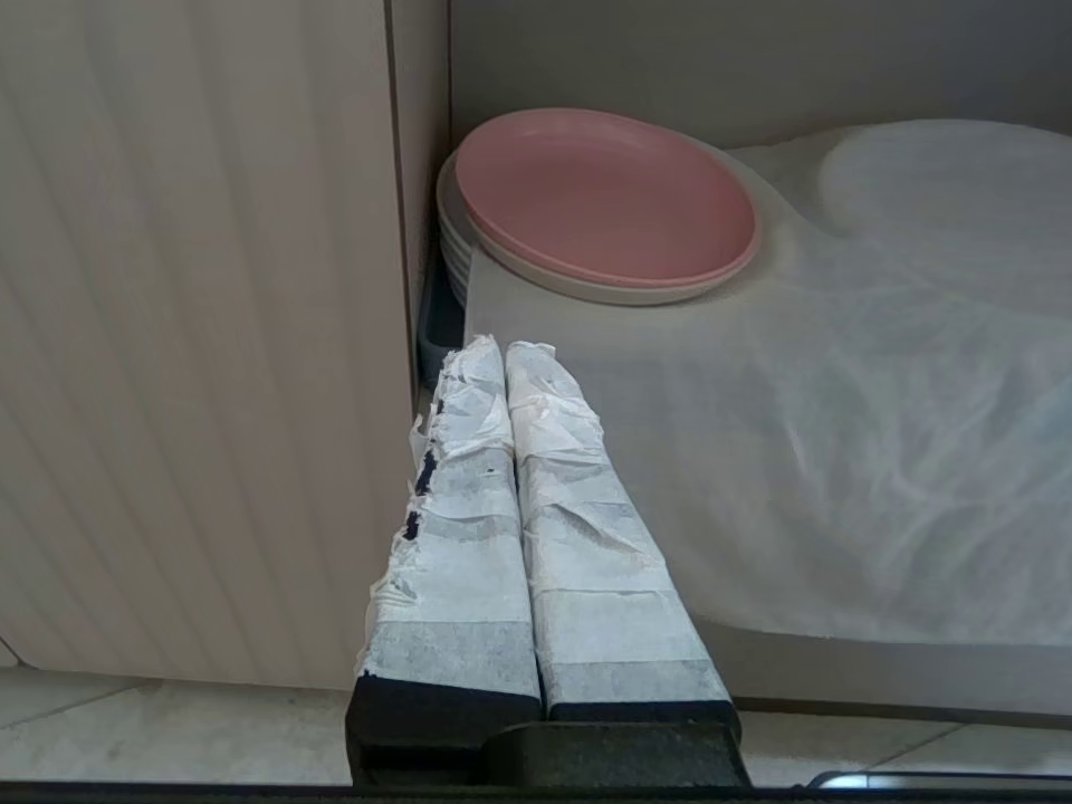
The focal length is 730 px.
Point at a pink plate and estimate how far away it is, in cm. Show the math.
Pixel: (597, 193)
Edge pixels: (455, 169), (759, 230)
Span in pixels = √((759 - 455)² + (230 - 169)²) = 310 px
Real span ≈ 20.1 cm
Distance from the camera = focal length × real span / span in pixels = 730 × 20.1 / 310 = 47.3 cm
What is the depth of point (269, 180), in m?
0.33
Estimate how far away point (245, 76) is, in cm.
30.0
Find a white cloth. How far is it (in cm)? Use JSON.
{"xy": [880, 411], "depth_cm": 43.6}
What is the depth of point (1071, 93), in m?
0.62
